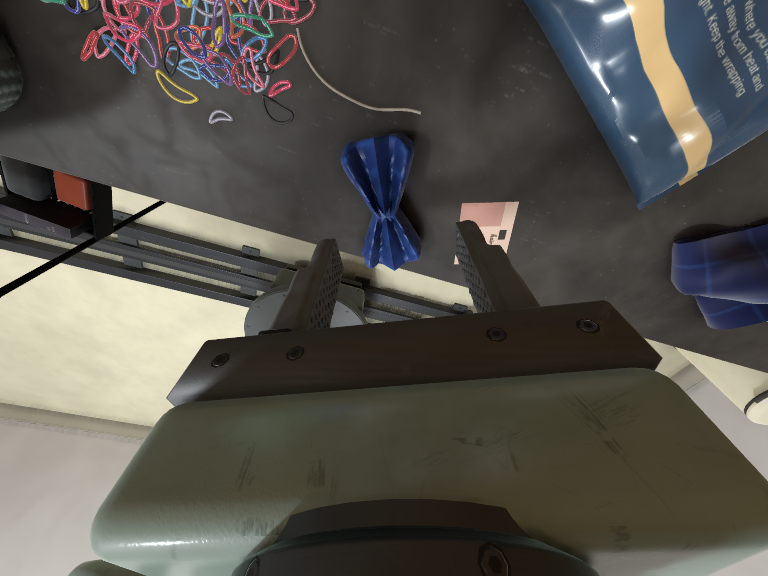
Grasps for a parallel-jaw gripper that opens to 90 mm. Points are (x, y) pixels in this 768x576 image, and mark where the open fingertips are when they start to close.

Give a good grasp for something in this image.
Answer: [[356, 208], [418, 200]]

